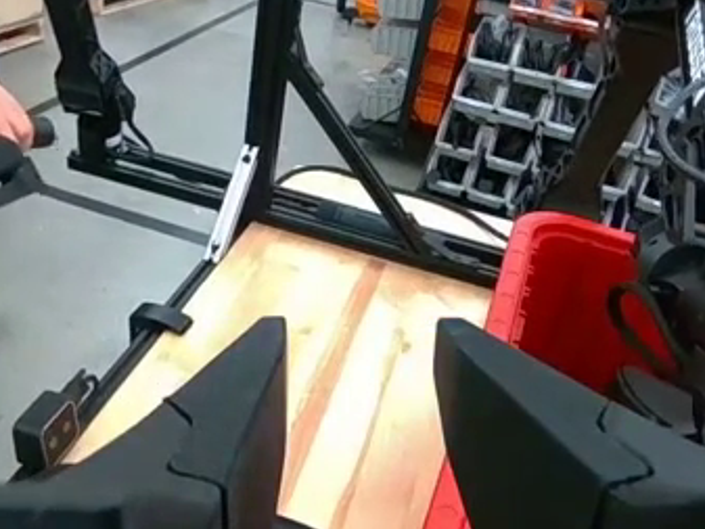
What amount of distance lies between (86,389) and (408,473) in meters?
0.289

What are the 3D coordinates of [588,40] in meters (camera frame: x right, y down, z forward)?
(0.747, -0.714, 2.178)

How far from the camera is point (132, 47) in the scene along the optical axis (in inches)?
134.35

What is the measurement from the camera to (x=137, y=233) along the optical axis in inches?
83.69

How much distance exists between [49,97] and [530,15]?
6.448ft

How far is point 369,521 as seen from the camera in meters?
0.553

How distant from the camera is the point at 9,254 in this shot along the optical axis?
192.0 cm

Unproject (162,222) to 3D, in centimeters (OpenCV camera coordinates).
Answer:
(-63.6, -13.9, 219.7)

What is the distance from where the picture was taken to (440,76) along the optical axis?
259.6cm

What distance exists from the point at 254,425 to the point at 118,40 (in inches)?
148.92

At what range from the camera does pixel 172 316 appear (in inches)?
27.38

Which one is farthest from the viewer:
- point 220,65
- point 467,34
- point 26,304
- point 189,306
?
point 220,65

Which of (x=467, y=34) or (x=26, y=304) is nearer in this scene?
(x=26, y=304)

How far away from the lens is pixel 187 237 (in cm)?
215.4

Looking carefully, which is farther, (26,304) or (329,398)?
(26,304)

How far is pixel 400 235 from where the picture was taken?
33.29 inches

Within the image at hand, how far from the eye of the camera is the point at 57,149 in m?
2.493

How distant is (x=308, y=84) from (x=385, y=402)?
0.362m

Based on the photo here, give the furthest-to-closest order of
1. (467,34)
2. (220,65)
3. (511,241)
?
1. (220,65)
2. (467,34)
3. (511,241)

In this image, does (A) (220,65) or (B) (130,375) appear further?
(A) (220,65)

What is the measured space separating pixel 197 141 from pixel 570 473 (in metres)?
2.714

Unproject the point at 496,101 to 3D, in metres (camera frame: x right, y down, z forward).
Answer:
(0.472, -0.542, 2.259)

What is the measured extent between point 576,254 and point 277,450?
51.2 cm
